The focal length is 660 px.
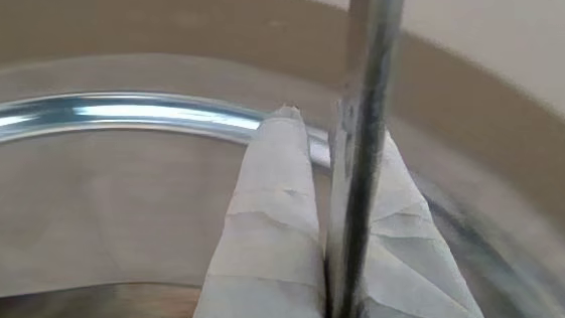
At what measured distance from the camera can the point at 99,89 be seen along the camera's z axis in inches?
6.84

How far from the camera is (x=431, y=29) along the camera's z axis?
20.0 cm

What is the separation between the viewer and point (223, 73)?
0.182 meters

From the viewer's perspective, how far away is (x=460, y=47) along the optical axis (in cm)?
19.8

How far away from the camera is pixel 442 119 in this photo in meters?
0.192
